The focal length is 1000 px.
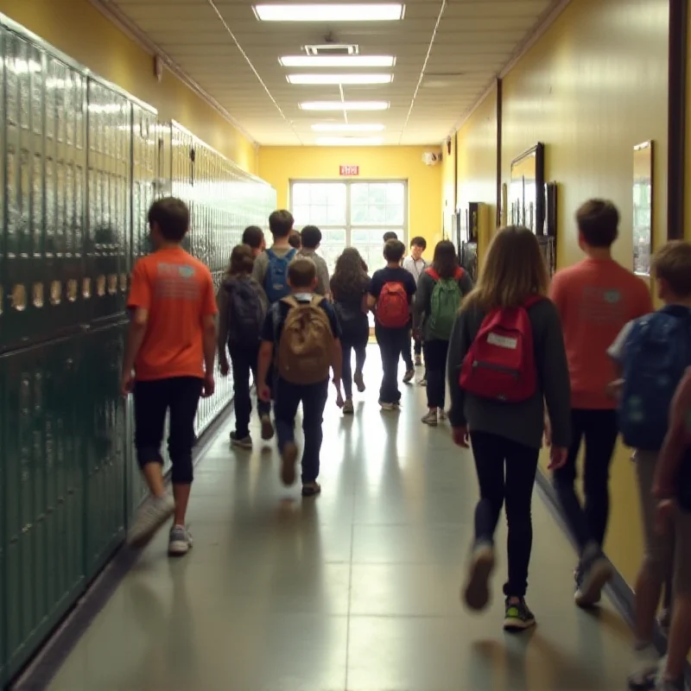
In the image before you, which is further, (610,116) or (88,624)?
(610,116)

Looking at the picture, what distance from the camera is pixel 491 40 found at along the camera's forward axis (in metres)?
7.81

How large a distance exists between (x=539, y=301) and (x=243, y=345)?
3532 millimetres

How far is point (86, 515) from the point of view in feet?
13.4

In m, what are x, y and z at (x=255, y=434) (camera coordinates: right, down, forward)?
(-0.71, 0.69, 7.82)

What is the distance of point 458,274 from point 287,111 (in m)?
5.51

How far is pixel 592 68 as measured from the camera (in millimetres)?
5293

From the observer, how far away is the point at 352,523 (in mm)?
5246

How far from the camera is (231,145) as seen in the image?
534 inches

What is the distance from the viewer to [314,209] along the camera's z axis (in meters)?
17.9

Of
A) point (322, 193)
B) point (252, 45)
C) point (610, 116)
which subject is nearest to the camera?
point (610, 116)

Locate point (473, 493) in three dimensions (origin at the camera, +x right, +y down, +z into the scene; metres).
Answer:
(0.76, 0.88, 5.93)

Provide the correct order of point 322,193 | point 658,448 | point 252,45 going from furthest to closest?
point 322,193 → point 252,45 → point 658,448

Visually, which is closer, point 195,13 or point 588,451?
point 588,451

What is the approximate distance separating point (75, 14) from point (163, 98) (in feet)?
8.85

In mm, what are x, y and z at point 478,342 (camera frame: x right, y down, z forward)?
(470, -11, 3523)

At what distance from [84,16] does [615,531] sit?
4369mm

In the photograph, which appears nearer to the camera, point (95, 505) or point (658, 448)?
point (658, 448)

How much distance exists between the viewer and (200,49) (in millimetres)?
8211

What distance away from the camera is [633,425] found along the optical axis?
3029 millimetres

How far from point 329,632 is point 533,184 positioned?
4.20 meters

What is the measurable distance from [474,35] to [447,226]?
7.66m

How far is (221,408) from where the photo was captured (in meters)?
8.52
